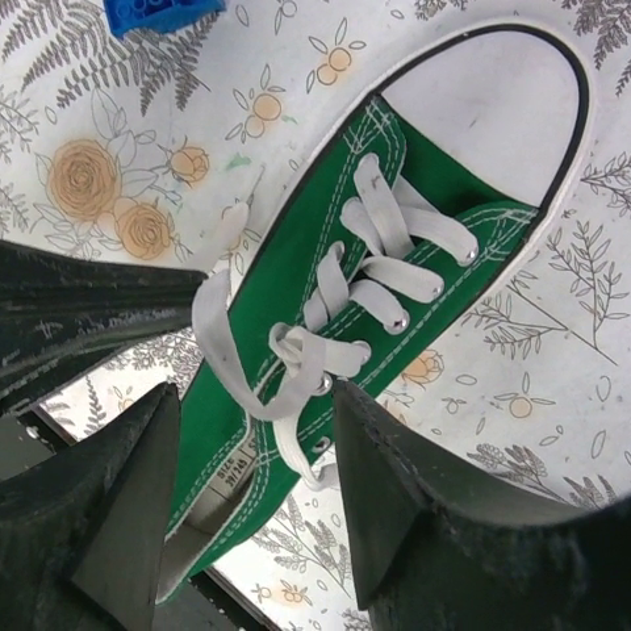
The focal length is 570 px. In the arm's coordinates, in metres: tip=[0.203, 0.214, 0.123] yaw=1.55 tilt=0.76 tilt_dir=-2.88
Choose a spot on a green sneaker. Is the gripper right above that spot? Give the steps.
Green sneaker: pixel (397, 237)
Where the gripper would land: (294, 353)
Error right in the picture ≈ 0.033 m
Error up in the picture ≈ 0.040 m
Picture right, in the arm's axes = (cos(yaw), sin(yaw)) = (cos(1.55), sin(1.55)) = (0.021, 1.000)
Picture up, in the arm's axes = (-sin(yaw), cos(yaw)) = (-1.000, 0.021)
Move = error right * picture right + error up * picture up = 0.033 * (0.021, 1.000) + 0.040 * (-1.000, 0.021) = (-0.039, 0.034) m
Goal = tip + move = (0.203, 0.214) + (-0.039, 0.034) = (0.164, 0.248) m
Length of the move = sqrt((-0.039)^2 + 0.034^2) = 0.052 m
Lined up (within 0.02 m)? 0.052 >= 0.02, so no
